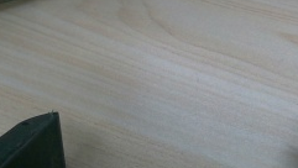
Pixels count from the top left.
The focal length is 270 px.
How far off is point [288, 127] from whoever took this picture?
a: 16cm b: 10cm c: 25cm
b: 10cm

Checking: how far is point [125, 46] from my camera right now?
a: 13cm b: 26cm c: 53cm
a: 13cm

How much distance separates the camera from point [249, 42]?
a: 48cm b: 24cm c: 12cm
c: 12cm

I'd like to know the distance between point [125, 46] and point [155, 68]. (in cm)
2cm.

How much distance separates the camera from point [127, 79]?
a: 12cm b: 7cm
a: 12cm

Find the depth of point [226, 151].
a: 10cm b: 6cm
a: 10cm

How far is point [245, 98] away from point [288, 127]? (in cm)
2cm.

